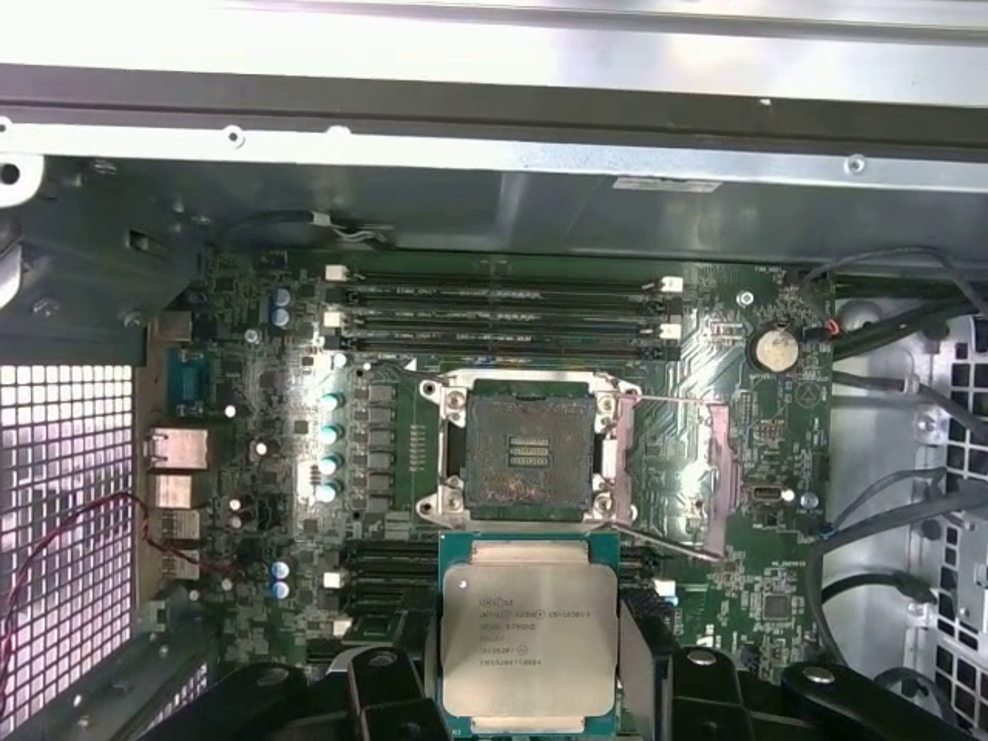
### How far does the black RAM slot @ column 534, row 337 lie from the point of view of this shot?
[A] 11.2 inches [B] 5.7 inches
[A]

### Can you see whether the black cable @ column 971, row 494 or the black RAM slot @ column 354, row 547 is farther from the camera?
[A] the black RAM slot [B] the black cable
[A]

